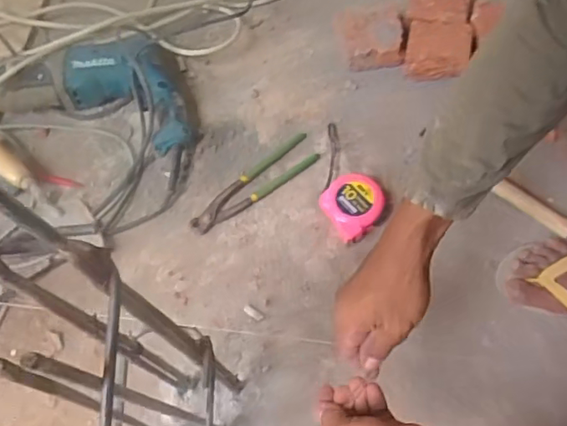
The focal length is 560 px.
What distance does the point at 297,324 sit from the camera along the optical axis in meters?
0.76

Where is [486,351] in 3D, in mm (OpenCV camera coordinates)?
(268, 182, 735)

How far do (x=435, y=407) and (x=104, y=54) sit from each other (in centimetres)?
70.0

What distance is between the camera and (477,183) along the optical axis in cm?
43.6

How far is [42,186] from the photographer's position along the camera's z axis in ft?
2.77

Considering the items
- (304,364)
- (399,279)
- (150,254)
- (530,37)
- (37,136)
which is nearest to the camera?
(530,37)

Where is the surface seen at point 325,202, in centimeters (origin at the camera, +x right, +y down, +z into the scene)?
(6.1, -1.6, 81.4)

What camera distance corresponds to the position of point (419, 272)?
0.45m

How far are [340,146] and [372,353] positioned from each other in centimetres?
46.0

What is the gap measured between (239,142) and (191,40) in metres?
0.21

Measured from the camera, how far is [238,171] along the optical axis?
0.87 meters

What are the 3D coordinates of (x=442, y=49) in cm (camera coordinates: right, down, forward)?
(25.8, -26.4, 90.0)

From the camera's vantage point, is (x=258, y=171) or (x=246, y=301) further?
(x=258, y=171)

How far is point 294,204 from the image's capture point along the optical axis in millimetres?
838

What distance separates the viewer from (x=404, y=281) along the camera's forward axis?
0.46m

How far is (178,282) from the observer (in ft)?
2.61

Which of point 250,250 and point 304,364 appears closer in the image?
point 304,364

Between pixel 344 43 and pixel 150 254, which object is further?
pixel 344 43

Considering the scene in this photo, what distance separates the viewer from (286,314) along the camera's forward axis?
30.25 inches

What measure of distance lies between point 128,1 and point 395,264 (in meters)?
0.81

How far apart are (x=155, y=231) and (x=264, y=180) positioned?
0.18 m

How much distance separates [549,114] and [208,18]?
0.69m

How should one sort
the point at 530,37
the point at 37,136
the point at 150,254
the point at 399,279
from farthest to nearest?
1. the point at 37,136
2. the point at 150,254
3. the point at 399,279
4. the point at 530,37
